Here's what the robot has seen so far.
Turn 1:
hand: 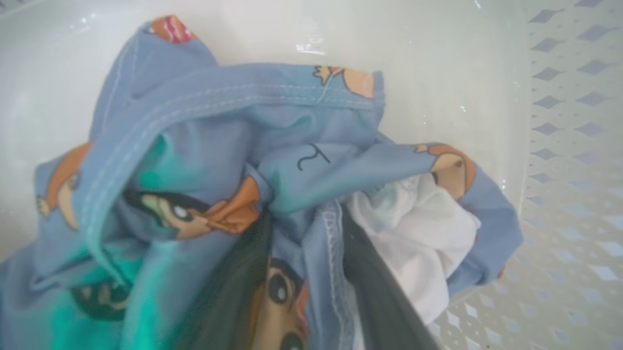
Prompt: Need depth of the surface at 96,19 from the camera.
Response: 0.092 meters

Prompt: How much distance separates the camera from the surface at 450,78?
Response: 0.127 meters

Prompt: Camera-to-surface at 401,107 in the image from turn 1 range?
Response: 0.131 meters

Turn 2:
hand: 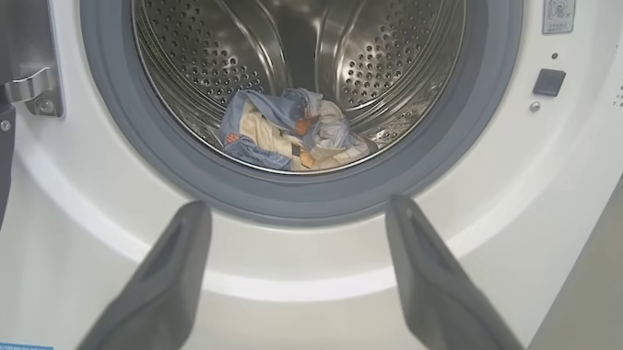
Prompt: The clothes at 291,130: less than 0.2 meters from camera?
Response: no

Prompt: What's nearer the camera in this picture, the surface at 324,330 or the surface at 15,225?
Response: the surface at 15,225

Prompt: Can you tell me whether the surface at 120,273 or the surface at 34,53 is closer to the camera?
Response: the surface at 34,53

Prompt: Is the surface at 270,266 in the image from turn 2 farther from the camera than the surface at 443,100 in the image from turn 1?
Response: yes

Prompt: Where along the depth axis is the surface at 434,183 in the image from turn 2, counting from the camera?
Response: 0.400 meters

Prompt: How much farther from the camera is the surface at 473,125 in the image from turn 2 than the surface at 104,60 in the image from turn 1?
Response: 0.261 meters

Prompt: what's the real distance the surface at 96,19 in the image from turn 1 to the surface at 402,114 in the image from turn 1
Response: 0.149 meters

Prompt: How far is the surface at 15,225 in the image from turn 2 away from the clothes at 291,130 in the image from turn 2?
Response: 0.267 meters

